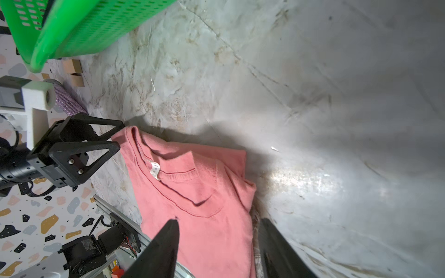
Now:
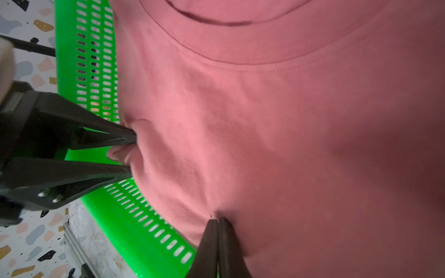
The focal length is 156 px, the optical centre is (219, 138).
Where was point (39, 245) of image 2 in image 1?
[79, 214]
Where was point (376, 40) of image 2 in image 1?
out of view
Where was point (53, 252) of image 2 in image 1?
[92, 219]
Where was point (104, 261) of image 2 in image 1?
[117, 197]
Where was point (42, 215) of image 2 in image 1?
[73, 190]
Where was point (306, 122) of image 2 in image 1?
out of view
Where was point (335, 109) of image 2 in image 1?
out of view
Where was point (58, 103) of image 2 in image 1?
moved
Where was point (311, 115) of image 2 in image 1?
out of view
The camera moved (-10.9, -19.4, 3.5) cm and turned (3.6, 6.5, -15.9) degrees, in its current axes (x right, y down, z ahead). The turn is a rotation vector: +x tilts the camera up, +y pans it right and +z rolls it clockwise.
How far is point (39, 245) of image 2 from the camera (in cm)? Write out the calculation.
Same point in image 1: (79, 214)
Lens distortion: small, but non-square pixels can throw off triangulation
Depth by eye ≈ 54.7 cm
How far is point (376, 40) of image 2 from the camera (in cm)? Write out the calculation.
Same point in image 1: out of view, so can't triangulate
Depth by eye ≈ 5.8 cm
